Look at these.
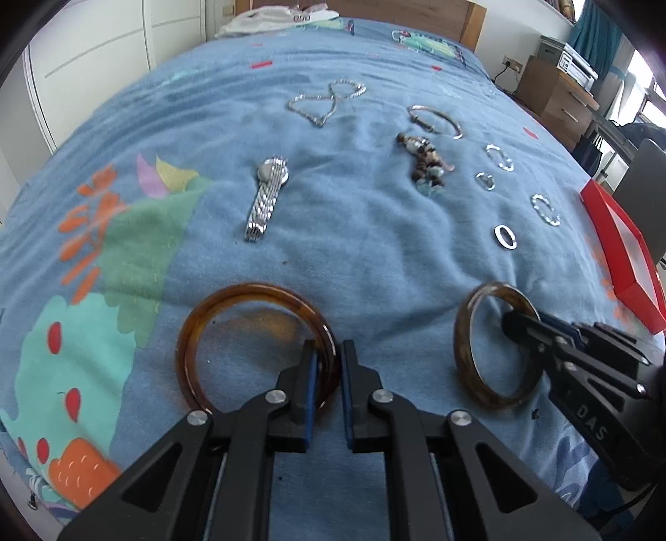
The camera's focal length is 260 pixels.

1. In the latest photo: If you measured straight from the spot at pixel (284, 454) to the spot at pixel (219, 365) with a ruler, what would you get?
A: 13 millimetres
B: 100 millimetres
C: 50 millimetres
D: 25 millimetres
C
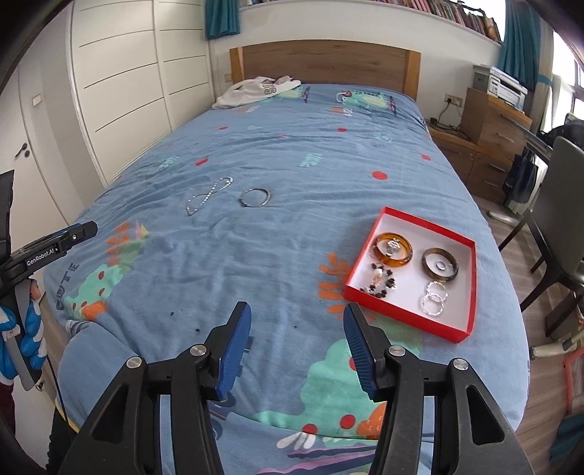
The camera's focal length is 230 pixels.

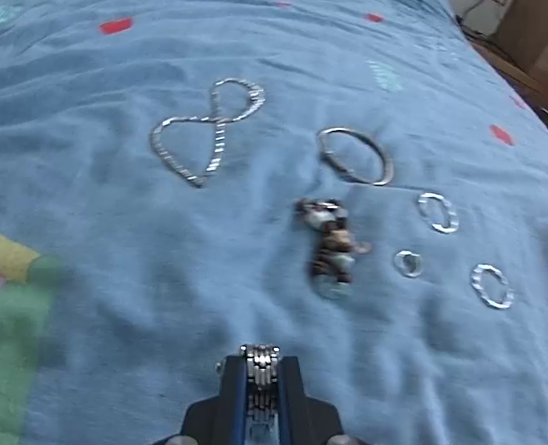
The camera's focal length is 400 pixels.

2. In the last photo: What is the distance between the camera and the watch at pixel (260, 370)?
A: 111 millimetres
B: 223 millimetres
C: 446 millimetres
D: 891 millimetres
A
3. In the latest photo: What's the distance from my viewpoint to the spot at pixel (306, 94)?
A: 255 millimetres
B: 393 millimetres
B
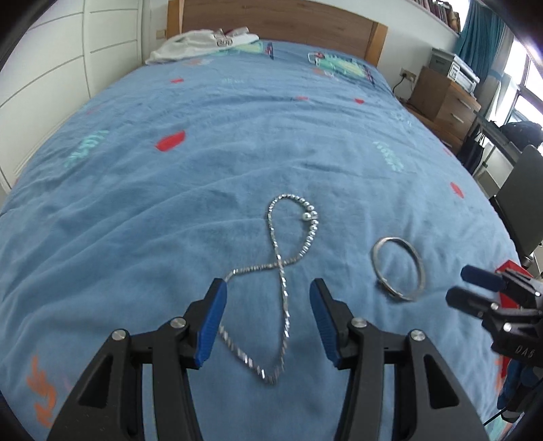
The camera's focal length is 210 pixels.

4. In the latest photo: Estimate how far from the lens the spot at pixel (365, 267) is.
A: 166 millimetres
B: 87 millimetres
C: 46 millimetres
A
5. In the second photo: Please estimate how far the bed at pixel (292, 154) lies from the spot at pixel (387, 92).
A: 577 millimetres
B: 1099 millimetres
B
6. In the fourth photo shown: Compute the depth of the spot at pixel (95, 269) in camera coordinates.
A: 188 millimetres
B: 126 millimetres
B
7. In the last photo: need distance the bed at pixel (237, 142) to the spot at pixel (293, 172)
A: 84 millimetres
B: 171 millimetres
A
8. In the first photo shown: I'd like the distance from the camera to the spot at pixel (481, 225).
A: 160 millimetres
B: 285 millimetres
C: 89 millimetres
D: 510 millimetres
A
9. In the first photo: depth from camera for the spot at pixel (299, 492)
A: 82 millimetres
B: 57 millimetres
A
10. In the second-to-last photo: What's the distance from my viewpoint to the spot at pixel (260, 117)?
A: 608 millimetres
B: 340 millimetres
B
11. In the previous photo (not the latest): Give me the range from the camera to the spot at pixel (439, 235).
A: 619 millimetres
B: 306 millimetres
B
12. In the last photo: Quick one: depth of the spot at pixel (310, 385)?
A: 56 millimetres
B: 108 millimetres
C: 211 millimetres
B
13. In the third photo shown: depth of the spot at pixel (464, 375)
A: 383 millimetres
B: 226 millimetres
B
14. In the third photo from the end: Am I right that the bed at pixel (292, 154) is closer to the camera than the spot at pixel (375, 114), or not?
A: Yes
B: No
A
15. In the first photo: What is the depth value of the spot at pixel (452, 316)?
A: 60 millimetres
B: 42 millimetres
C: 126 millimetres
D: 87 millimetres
C
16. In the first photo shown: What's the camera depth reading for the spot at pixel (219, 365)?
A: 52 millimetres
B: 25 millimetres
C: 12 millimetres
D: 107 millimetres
D
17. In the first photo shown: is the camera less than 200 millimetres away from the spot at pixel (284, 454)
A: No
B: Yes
B
